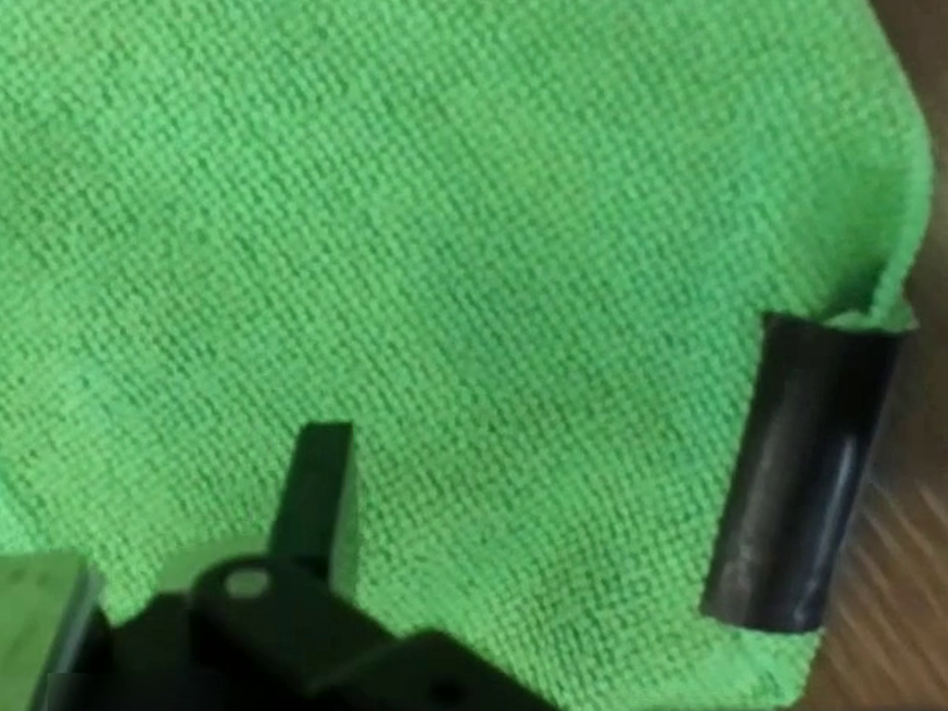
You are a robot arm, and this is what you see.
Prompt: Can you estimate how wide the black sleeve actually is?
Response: 0.017 m

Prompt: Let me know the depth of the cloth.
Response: 0.174 m

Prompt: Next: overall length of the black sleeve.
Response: 0.045 m

